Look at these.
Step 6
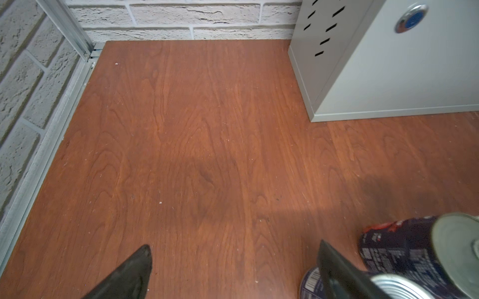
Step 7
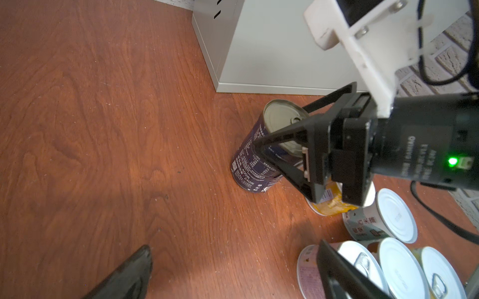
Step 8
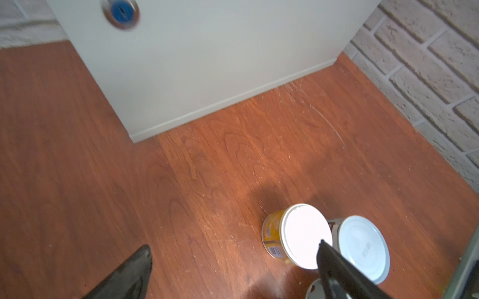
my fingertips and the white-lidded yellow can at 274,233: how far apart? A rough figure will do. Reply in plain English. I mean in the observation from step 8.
13 centimetres from the fingertips.
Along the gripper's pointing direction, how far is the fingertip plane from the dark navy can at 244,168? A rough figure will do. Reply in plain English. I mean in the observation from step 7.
The dark navy can at 244,168 is 13 centimetres ahead.
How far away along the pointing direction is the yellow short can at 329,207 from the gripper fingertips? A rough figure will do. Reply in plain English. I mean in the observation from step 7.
Around 13 centimetres forward.
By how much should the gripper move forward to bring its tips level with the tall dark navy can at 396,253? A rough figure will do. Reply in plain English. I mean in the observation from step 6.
Close to 6 centimetres.
